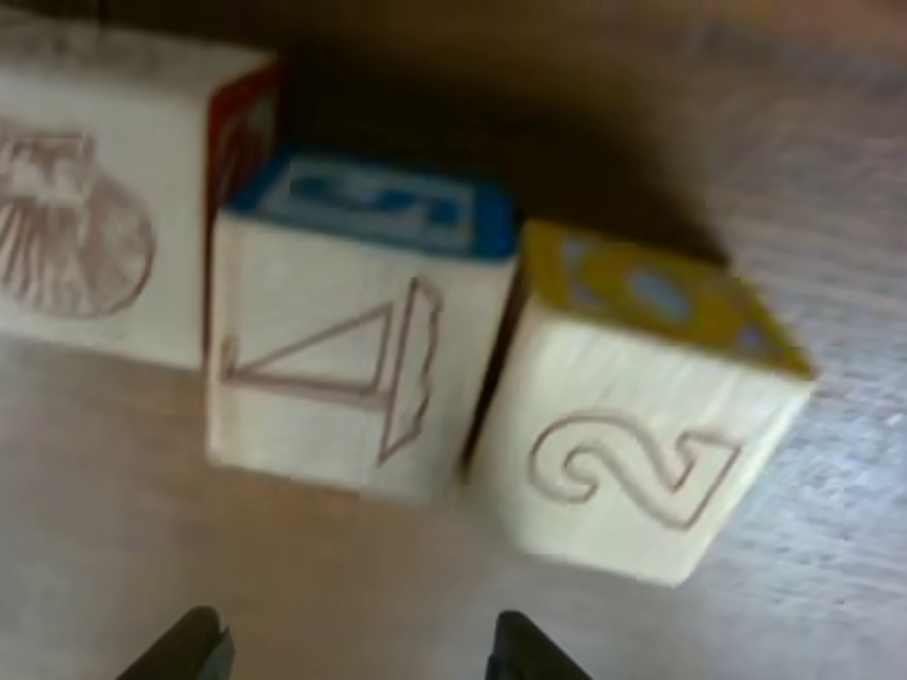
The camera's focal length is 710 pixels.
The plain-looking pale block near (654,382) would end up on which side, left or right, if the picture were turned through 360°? right
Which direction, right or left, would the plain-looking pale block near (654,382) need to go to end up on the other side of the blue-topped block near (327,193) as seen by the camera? left
